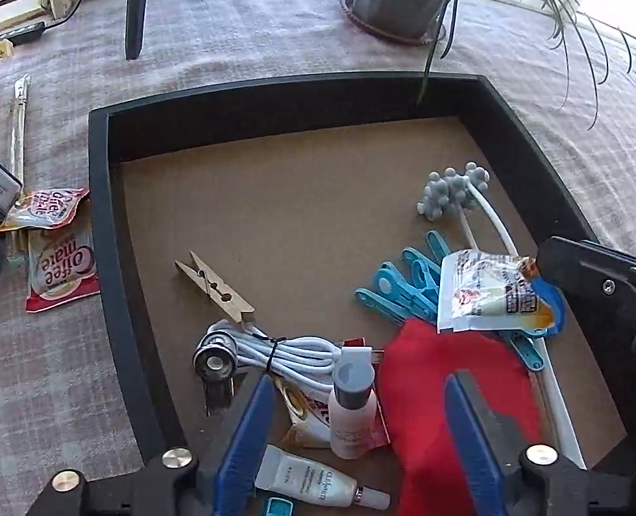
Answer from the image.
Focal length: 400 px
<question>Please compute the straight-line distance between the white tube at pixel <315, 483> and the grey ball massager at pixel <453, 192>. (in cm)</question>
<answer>18.9 cm</answer>
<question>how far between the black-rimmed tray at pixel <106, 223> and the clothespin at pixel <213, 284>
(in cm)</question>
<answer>6.5 cm</answer>
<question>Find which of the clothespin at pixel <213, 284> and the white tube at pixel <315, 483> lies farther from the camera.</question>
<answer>the clothespin</answer>
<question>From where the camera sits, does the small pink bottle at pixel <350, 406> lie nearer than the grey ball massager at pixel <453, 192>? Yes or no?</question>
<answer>yes</answer>
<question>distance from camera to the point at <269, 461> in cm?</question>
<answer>18.0 cm</answer>
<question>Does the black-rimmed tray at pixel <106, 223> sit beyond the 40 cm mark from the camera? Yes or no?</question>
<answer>no</answer>
